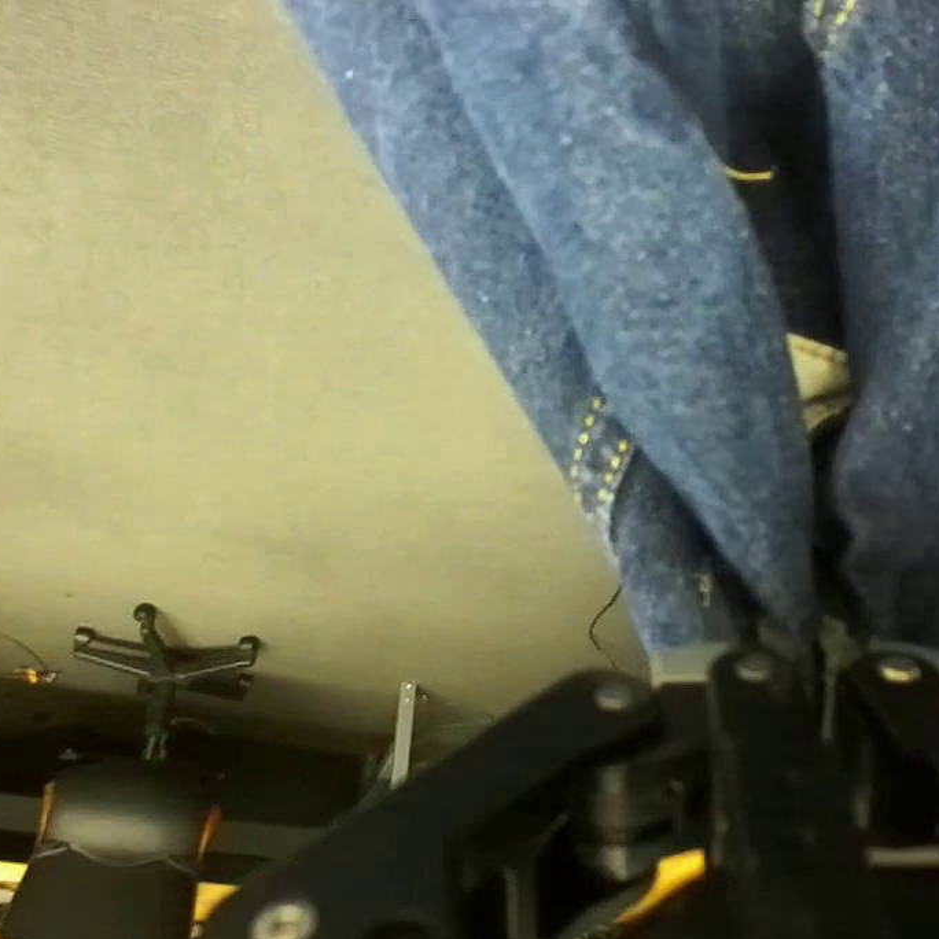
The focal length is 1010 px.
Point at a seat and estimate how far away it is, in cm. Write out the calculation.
Pixel: (99, 914)
Edges: (29, 864), (194, 900)
Size in pixels = sqrt((194 - 29)^2 + (900 - 864)^2) = 169 px
Real size: about 48.0 cm
Depth = focal length * real size / size in pixels = 1010 * 48.0 / 169 = 286.9 cm
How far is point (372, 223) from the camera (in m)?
1.901
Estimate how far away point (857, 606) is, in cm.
16.2
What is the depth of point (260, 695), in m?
3.902
